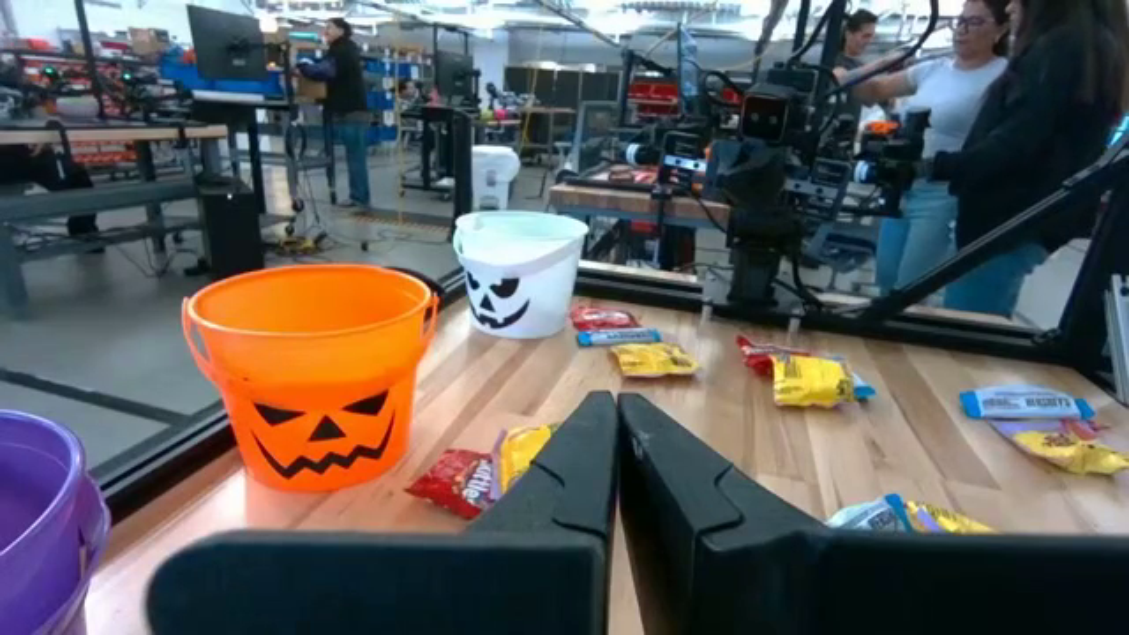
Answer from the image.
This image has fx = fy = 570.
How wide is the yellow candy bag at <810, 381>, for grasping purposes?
69 millimeters
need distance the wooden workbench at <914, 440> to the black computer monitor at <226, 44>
4492 millimeters
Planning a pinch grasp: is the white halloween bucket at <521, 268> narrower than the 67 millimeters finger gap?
No
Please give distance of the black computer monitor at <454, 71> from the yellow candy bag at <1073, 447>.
5020 millimeters
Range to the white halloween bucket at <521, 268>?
585 millimeters
